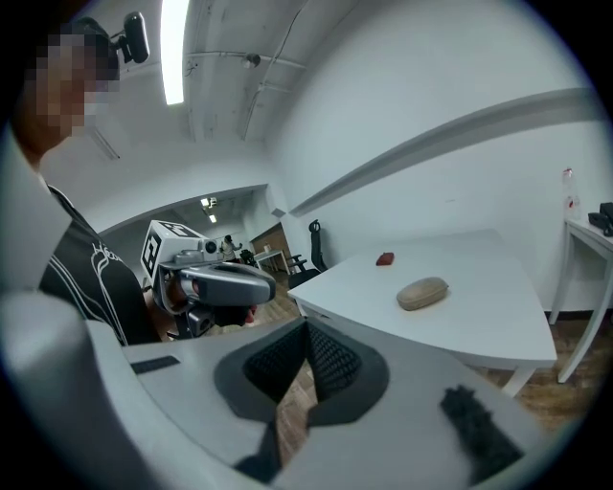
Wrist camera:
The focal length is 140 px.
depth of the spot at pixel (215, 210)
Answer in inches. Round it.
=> around 208in
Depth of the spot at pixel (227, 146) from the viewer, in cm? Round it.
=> around 223cm
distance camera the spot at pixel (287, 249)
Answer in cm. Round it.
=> around 370cm
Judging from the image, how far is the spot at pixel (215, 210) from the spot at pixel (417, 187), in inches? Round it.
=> around 252in
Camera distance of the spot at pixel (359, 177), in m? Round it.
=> around 1.35m
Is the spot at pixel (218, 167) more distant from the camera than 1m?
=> yes
